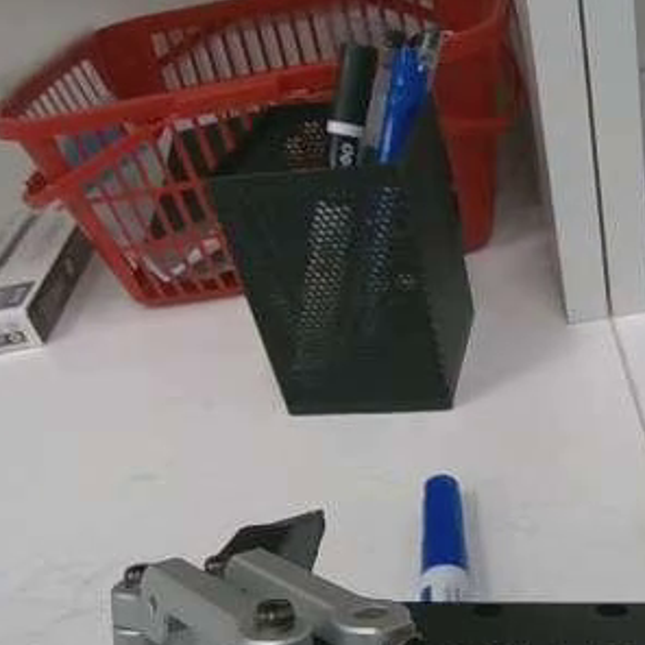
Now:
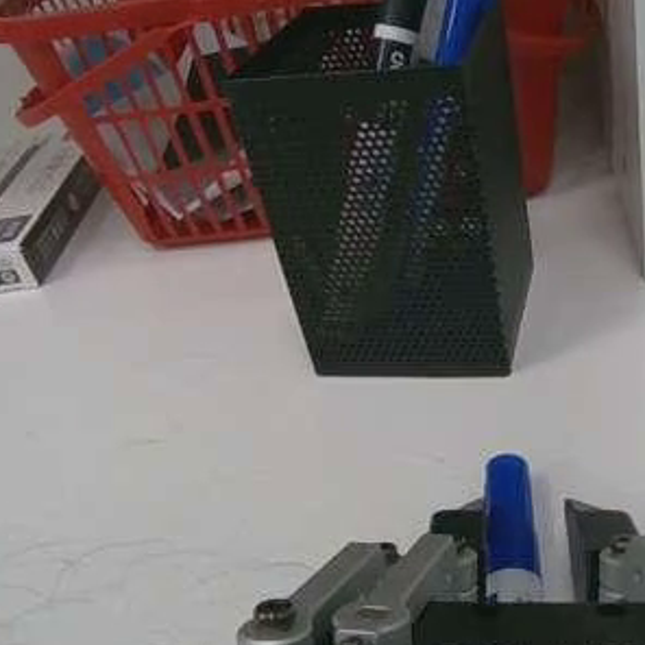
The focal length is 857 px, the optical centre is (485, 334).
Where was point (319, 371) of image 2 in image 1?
[290, 411]
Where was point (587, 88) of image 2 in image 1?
[525, 148]
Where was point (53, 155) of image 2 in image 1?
[50, 225]
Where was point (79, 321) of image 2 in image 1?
[81, 375]
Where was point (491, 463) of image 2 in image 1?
[428, 483]
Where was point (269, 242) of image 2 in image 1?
[244, 300]
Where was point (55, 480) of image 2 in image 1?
[69, 513]
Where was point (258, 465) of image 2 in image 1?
[241, 493]
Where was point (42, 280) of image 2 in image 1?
[46, 338]
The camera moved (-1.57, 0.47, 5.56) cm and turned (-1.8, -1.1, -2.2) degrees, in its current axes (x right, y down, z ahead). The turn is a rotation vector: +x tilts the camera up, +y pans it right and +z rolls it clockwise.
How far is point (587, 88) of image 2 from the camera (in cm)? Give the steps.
In image 1: (525, 148)
Lens distortion: small
With the camera's turn undone = (525, 148) rotated by (1.8, 1.1, 2.2) degrees = (550, 121)
Disparity in x = 550 − 587 = -37 px
Pixels from centre = 550 − 485 = 65 px
Depth = (focal length × move right − pixels from centre × move ahead) / disparity = (857 × (-1.57) − 65 × 5.56) / (-37) = (-1345.49 − 361.4) / (-37) = -1706.89 / (-37) = 46.1 cm
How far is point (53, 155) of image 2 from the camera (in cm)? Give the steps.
In image 1: (50, 225)
Lens distortion: small
With the camera's turn undone = (50, 225) rotated by (1.8, 1.1, 2.2) degrees = (73, 182)
Disparity in y = 182 − 155 = 27 px
Pixels from centre = 182 − 334 = -152 px
Depth = (focal length × move down − pixels from centre × move ahead) / disparity = (857 × 0.47 − (-152) × 5.56) / 27 = (402.79 − (-845.12)) / 27 = 1247.91 / 27 = 46.2 cm
